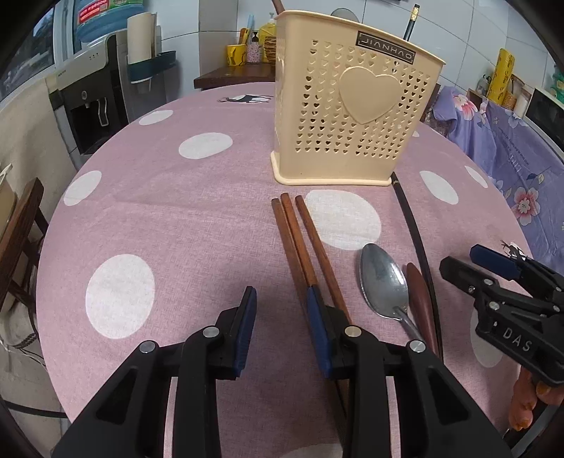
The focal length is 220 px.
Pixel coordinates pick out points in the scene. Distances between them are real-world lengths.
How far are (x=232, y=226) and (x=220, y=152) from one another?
11.4cm

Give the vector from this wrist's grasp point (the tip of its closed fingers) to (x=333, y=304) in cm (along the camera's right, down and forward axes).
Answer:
(3.3, 0.9, 0.2)

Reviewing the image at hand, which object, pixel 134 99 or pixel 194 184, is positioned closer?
pixel 194 184

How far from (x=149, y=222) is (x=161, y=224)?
1.4 cm

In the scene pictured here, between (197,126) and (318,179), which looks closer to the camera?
(318,179)

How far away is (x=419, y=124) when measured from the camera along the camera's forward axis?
0.40m

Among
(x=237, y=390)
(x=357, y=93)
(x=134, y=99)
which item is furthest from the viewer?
(x=134, y=99)

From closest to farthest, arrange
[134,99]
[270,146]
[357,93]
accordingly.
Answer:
[357,93] → [270,146] → [134,99]

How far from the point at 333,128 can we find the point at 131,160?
0.25 m

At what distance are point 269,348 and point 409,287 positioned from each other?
0.351 feet

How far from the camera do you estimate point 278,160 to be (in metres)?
0.20

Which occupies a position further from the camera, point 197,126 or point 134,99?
point 134,99

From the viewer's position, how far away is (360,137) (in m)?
0.17

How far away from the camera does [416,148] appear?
0.30 metres

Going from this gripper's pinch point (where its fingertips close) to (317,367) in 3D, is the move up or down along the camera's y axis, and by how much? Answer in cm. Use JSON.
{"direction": "down", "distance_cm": 4.1}

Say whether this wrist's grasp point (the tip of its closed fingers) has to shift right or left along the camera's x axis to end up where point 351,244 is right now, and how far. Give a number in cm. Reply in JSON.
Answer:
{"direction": "right", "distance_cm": 5.4}

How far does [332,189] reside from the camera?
0.660 ft

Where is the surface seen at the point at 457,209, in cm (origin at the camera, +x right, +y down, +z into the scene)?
(22.7, -3.5, 21.1)

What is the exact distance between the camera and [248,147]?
239 millimetres

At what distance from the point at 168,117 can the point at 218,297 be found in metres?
0.34

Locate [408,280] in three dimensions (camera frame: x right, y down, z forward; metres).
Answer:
(0.093, 0.033, 0.139)

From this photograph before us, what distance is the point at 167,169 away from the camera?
0.21m

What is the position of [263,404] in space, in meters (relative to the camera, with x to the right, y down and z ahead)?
(-0.010, 0.092, 0.092)

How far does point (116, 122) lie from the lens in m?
0.45

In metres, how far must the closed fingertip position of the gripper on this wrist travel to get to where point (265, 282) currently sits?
0.01

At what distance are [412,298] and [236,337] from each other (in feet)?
0.41

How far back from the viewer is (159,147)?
0.777 ft
